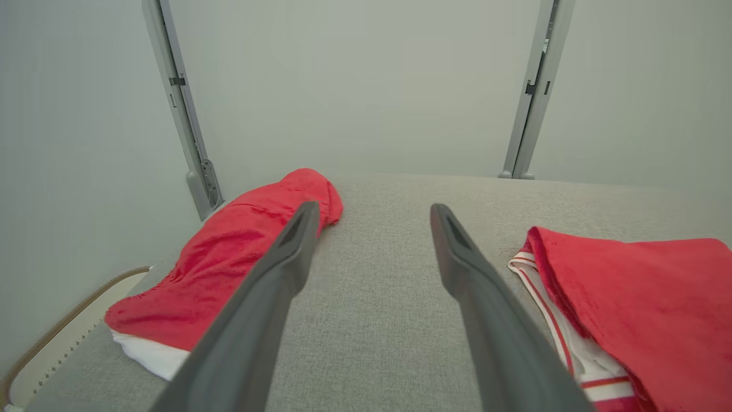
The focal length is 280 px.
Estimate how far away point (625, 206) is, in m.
0.404
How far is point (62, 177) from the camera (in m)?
0.468
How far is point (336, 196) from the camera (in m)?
0.379
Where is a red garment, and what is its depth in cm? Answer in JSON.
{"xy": [166, 315], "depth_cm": 22.3}
